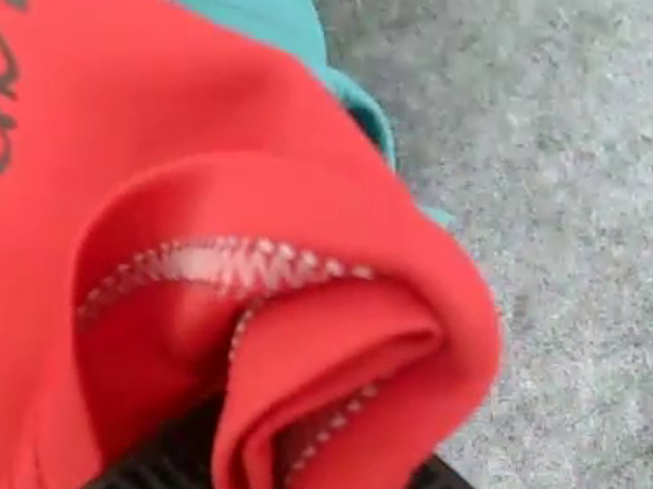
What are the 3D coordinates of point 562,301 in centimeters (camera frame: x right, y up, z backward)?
(6.1, -1.5, -20.3)

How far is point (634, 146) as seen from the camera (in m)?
0.205

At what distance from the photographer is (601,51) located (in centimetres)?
20.3

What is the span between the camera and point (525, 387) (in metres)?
0.203

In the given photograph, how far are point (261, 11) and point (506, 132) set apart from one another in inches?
2.72

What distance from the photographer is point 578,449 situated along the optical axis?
20.5 centimetres

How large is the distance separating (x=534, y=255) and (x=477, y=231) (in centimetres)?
1.6

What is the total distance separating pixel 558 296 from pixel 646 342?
2.8cm

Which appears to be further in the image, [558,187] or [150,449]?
[558,187]

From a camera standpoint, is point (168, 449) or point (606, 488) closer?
point (168, 449)

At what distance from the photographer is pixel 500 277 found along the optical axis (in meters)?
0.201

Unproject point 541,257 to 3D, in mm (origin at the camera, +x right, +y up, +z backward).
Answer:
(55, -3, -202)

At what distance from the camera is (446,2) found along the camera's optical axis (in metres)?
0.198

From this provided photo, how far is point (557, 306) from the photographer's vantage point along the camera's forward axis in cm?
20.3

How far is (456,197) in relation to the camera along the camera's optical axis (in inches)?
7.84

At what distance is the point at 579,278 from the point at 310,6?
9.6 cm

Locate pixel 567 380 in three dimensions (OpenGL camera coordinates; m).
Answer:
(0.063, -0.036, -0.204)

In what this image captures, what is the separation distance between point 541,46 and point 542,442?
101mm

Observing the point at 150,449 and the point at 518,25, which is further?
the point at 518,25

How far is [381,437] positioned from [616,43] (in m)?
0.145

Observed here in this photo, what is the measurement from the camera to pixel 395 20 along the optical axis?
19.7cm
